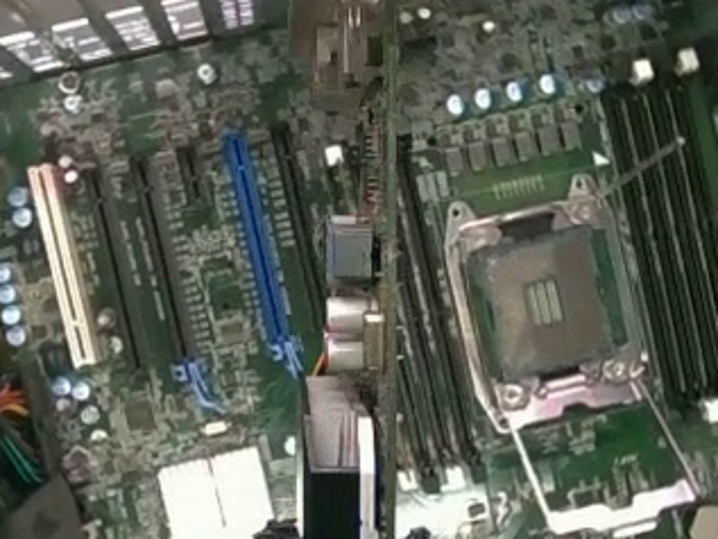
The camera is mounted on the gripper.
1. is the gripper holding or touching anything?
I can't see a gripper holding or touching anything here.
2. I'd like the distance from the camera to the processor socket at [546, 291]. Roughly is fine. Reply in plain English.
The scene depth at the processor socket at [546, 291] is 40 cm.
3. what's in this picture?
Two side-by-side views of a green computer motherboard, with expansion slots on the left and a CPU socket flanked by dark memory slots on the right.
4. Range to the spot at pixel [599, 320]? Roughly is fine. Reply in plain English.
Along the camera's viewing axis, the spot at pixel [599, 320] is 40 cm out.
